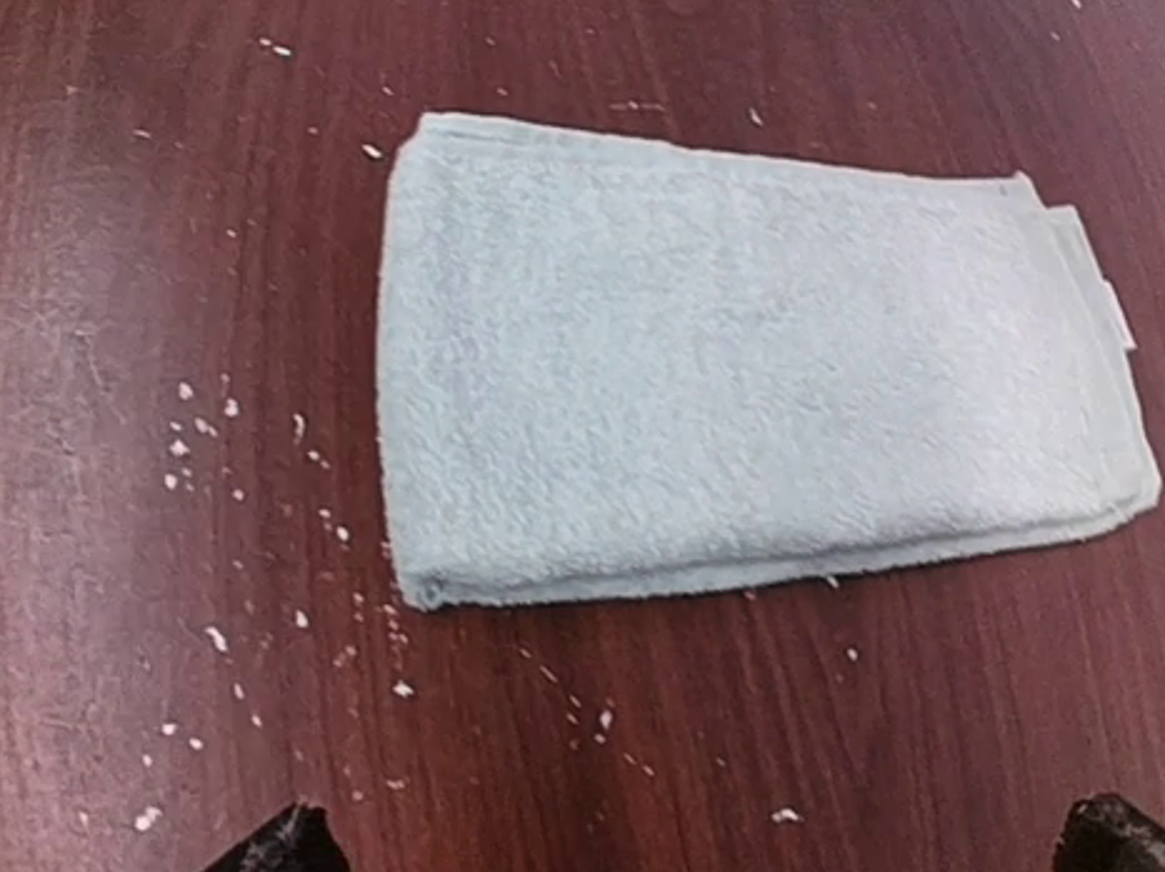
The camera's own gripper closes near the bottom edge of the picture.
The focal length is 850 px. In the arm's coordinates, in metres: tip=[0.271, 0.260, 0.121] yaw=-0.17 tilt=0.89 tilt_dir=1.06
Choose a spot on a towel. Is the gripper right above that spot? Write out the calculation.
Towel: at (683, 371)
Going straight down, the gripper lands at: (534, 809)
Error right in the picture ≈ 0.032 m
Error up in the picture ≈ 0.112 m
Picture right, in the arm's axes = (cos(yaw), sin(yaw)) = (cos(-0.17), sin(-0.17)) = (0.986, -0.169)
Picture up, in the arm's axes = (-sin(yaw), cos(yaw)) = (0.169, 0.986)
Move = error right · picture right + error up · picture up = 0.032 · (0.986, -0.169) + 0.112 · (0.169, 0.986) = (0.050, 0.105) m
New position = tip + move = (0.271, 0.260) + (0.050, 0.105) = (0.321, 0.365) m
Length of the move = √(0.050² + 0.105²) = 0.116 m
Lined up (within 0.02 m)? 0.116 ≥ 0.02, so no
